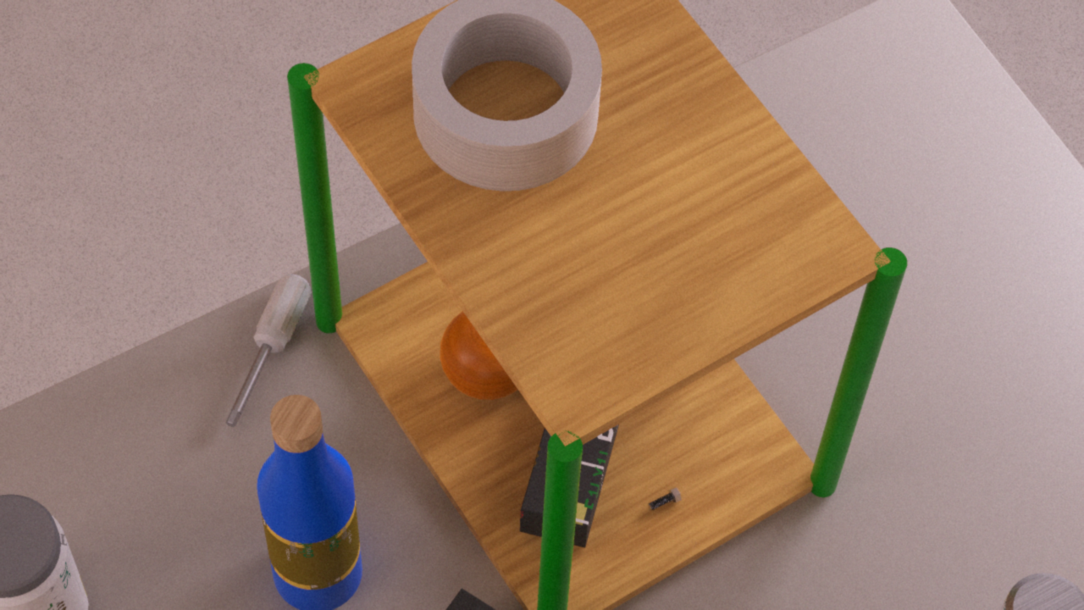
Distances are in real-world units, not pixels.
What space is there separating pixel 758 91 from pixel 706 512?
14.12 inches

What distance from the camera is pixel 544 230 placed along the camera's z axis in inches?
54.06

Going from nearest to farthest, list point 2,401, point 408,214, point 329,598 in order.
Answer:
1. point 408,214
2. point 329,598
3. point 2,401

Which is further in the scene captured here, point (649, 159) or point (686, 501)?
point (686, 501)

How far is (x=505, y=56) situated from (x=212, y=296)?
4.600ft

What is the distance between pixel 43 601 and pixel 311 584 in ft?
0.562

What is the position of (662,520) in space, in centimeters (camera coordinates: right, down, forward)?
(8.2, 14.6, 160.6)

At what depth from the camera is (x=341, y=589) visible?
1.560 metres

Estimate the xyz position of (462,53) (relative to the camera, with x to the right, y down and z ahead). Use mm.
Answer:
(-47, -149, 1407)

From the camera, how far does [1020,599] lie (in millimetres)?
1453

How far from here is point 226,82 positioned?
292.2 centimetres

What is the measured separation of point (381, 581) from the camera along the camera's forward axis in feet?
5.220

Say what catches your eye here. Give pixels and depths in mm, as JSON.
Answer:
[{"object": "bottle", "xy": [308, 511], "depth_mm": 1449}]

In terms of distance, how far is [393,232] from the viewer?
1.725 metres

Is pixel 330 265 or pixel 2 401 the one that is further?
pixel 2 401

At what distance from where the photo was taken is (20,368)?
8.926 ft

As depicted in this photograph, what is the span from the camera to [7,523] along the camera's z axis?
147.4cm

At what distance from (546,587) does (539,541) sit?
0.447ft
